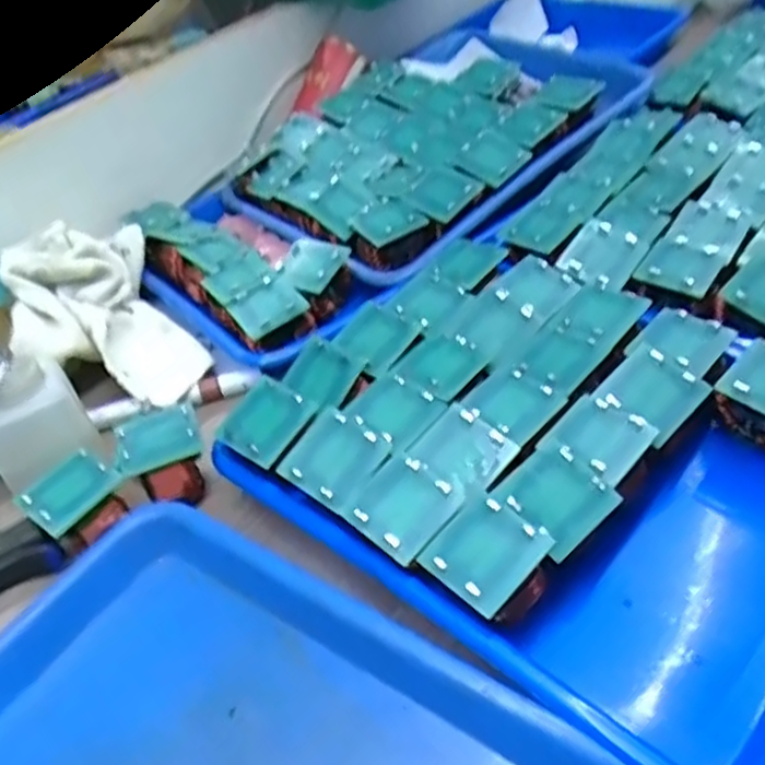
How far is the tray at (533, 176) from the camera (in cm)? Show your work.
Edge pixels: (222, 198), (651, 74)
Physical size: about 39.8 cm
Size in pixels = sqrt((651 - 222)^2 + (198 - 74)^2) = 447 px
Focal length: about 780 px
Distance = focal length * physical size / size in pixels = 780 * 39.8 / 447 = 69.4 cm
